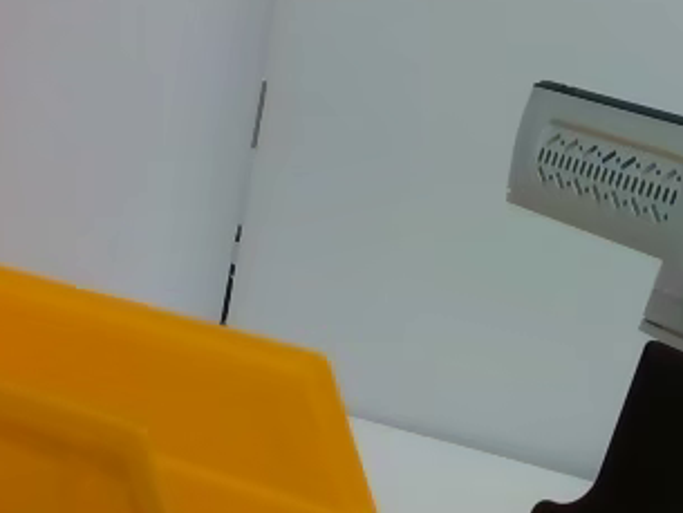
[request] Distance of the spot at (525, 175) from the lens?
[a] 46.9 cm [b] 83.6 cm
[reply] a
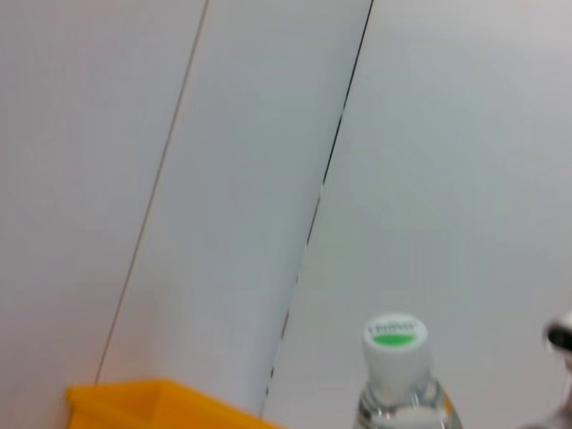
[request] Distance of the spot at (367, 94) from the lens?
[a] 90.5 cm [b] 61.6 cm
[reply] a
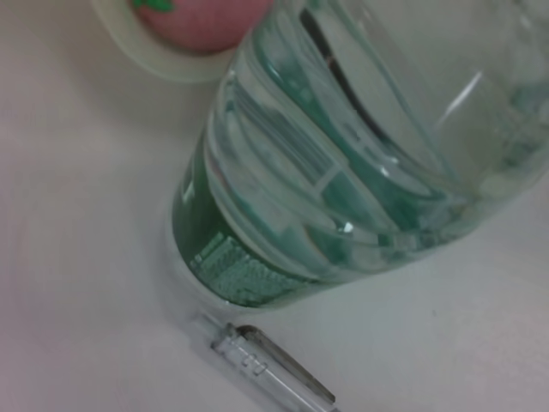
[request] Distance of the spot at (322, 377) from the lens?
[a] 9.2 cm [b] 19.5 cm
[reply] b
